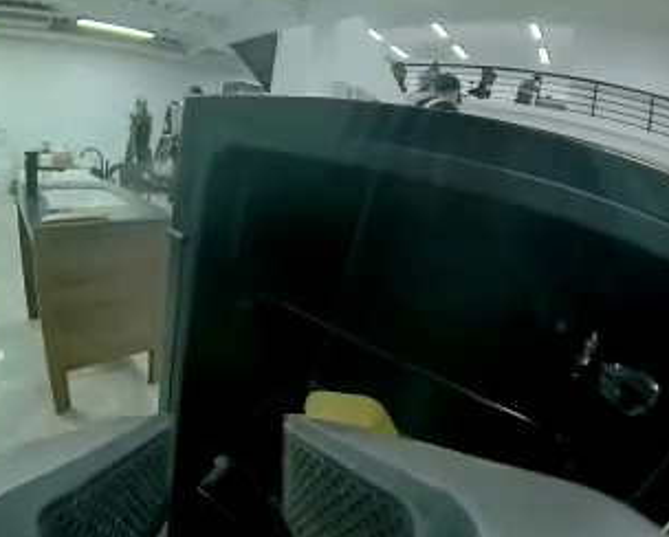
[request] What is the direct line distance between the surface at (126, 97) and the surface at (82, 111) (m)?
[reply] 0.72
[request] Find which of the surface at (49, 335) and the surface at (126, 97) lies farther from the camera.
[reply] surface at (126, 97)
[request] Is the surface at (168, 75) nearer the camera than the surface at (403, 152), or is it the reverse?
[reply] surface at (403, 152)
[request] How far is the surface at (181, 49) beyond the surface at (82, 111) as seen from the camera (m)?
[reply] 0.67
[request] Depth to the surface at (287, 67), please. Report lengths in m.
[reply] 3.95
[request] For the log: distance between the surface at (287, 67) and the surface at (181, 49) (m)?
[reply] 1.99
